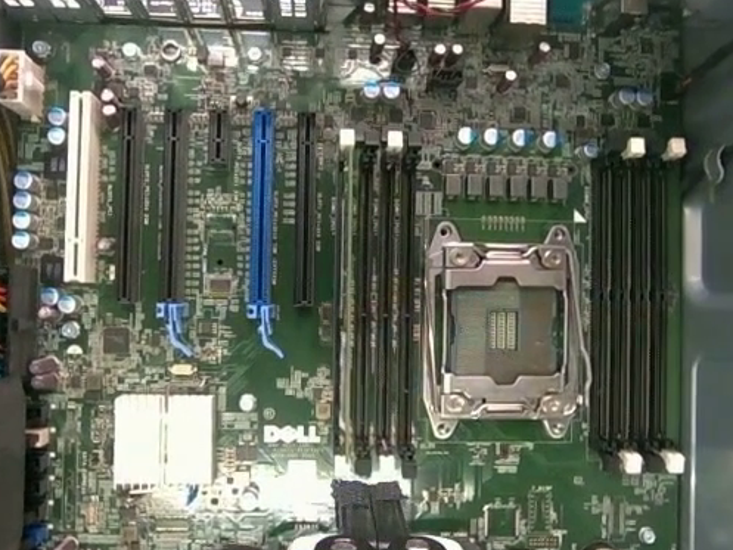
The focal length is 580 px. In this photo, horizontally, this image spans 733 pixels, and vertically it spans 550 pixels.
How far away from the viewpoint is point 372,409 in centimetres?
27.3

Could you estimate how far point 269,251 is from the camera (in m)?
0.269

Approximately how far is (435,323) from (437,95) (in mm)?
111

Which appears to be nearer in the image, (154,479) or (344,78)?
(154,479)

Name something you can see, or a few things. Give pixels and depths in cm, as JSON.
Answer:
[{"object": "motherboard", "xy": [519, 497], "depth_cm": 28.1}]

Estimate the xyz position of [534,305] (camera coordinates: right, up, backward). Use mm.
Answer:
(80, -15, -283)

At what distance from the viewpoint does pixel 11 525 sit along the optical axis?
226 millimetres

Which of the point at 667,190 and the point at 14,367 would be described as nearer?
the point at 14,367

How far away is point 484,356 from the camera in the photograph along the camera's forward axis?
0.279 meters

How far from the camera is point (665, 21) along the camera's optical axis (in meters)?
0.299

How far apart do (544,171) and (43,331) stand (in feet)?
0.821

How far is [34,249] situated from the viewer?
26.2 centimetres

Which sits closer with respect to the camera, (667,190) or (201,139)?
(201,139)

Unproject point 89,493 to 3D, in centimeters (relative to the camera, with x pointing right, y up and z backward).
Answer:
(-12.9, -10.2, -26.1)

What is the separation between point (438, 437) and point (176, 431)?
0.122 metres

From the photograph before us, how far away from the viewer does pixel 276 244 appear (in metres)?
0.274

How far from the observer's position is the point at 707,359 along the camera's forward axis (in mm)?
277

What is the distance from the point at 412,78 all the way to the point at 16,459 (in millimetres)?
245
